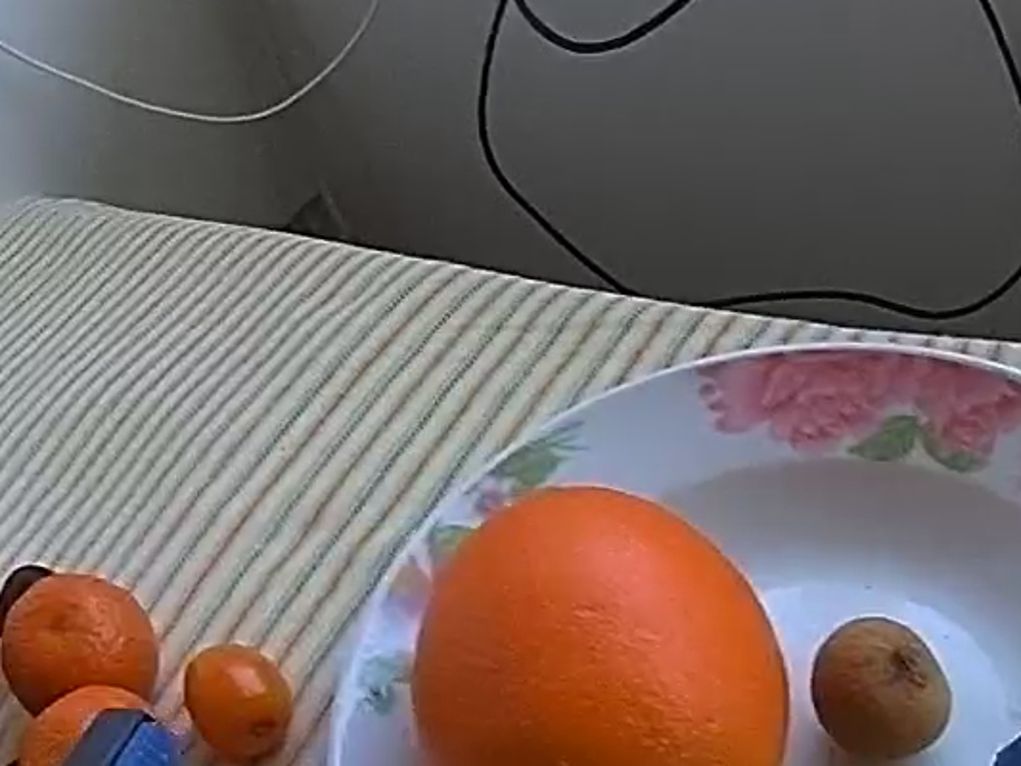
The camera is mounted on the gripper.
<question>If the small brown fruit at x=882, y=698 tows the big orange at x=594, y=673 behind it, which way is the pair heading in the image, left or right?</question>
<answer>right</answer>
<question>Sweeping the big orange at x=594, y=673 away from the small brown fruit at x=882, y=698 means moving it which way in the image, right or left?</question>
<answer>left</answer>
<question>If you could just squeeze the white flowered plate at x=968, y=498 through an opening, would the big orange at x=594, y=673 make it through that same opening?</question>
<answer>yes</answer>
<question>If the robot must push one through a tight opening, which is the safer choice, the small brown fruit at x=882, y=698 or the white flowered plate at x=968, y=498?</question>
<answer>the small brown fruit</answer>
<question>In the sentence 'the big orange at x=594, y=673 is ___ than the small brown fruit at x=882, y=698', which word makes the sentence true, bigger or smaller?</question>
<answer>bigger</answer>
